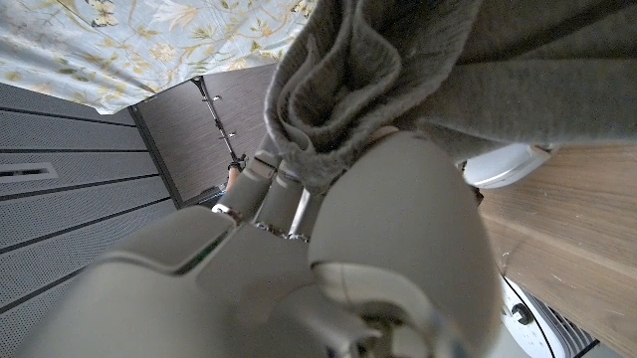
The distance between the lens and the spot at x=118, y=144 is one hundred forty-nine centimetres.
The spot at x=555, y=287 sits twenty-nine centimetres from the camera.
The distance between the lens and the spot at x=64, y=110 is one hundred twenty-eight centimetres.
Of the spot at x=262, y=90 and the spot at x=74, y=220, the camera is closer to the spot at x=74, y=220.
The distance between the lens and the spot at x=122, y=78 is sixty-five centimetres.
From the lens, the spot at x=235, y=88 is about one hundred seventy-eight centimetres away.
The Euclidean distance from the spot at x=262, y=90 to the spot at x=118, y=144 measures one hundred four centimetres.
